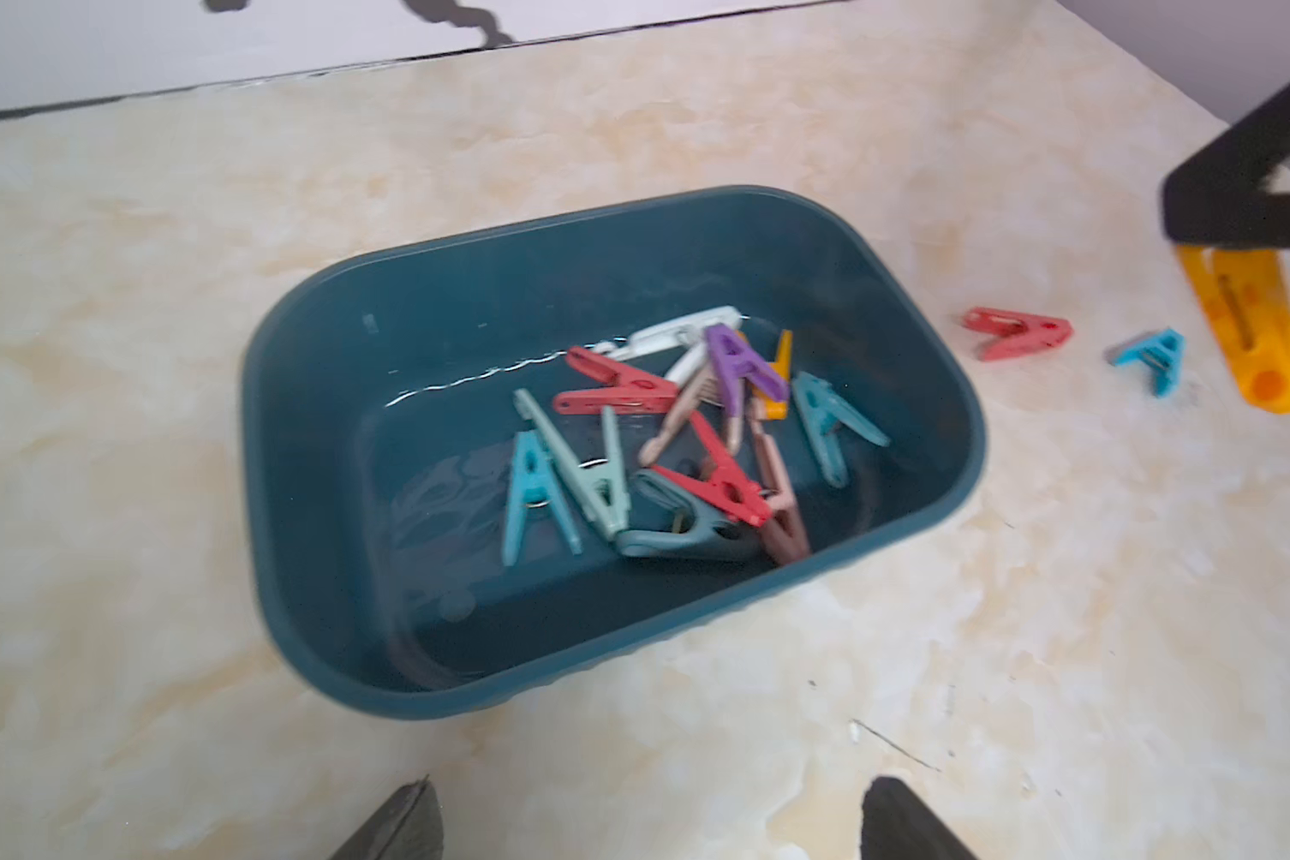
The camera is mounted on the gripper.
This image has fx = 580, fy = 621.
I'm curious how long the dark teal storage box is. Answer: 247 mm
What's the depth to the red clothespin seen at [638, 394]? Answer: 262 mm
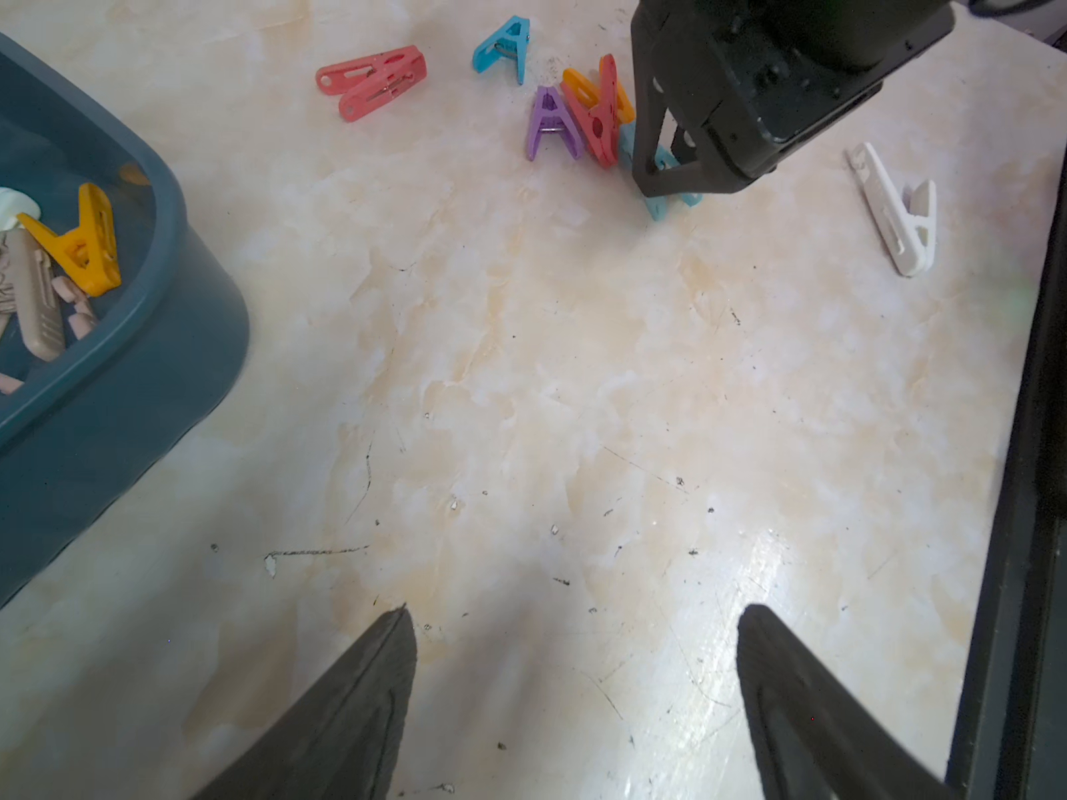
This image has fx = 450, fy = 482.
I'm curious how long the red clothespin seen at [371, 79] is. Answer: 52 mm
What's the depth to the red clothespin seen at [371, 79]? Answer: 235 mm
